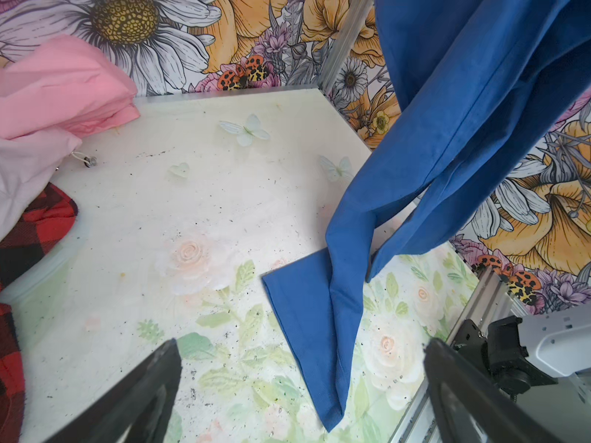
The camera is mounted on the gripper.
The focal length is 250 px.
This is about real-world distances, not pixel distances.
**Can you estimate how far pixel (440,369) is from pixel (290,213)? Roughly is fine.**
44 cm

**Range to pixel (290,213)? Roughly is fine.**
51 cm

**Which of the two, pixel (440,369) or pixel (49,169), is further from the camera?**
pixel (49,169)

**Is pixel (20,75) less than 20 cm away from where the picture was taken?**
no

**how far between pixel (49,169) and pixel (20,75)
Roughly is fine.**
11 cm

